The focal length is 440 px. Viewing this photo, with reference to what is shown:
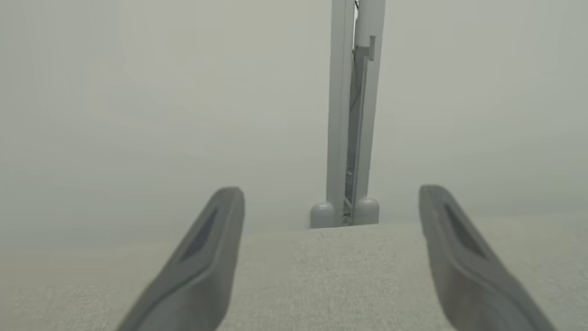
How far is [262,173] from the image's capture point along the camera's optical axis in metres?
0.680

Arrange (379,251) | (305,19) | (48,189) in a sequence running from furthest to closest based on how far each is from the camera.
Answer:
(48,189)
(305,19)
(379,251)

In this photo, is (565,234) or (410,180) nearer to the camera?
(565,234)

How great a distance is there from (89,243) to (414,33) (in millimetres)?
584

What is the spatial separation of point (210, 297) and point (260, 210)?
24.62 inches

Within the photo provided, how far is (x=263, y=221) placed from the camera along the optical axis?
0.711 metres

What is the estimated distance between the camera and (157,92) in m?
0.616

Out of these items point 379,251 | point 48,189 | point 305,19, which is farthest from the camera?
point 48,189

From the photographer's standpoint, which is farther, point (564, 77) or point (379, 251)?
point (564, 77)

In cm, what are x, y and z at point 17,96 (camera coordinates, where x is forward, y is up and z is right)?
(60.7, 9.1, -36.1)

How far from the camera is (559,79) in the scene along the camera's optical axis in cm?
64.5

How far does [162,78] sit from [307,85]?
0.196 metres

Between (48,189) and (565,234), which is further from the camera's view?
(48,189)

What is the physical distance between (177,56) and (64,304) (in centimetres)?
36.3

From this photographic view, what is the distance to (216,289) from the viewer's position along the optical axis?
8.4cm

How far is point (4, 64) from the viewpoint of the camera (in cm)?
58.9

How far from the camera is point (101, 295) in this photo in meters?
0.338

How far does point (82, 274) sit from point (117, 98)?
1.026 ft

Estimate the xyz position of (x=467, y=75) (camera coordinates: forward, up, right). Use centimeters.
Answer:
(64.0, 13.6, 26.1)

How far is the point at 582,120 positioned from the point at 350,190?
39.9cm

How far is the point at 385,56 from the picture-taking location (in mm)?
627

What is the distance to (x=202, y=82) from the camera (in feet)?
2.017

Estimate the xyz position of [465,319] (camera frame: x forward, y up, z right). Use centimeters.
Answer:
(7.6, -2.8, 3.1)
